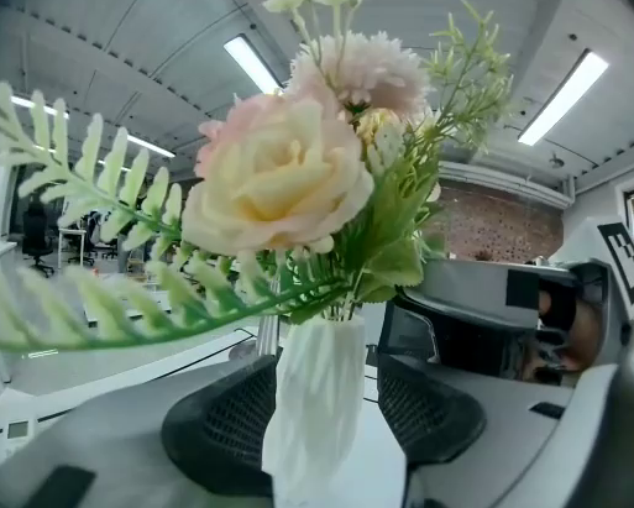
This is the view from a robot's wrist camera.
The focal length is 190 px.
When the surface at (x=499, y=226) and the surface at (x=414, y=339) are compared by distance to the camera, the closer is the surface at (x=414, y=339).
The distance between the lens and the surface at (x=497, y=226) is 2.00 m.
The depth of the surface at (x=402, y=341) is 0.78 m.
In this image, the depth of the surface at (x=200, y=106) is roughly 2.12 m.
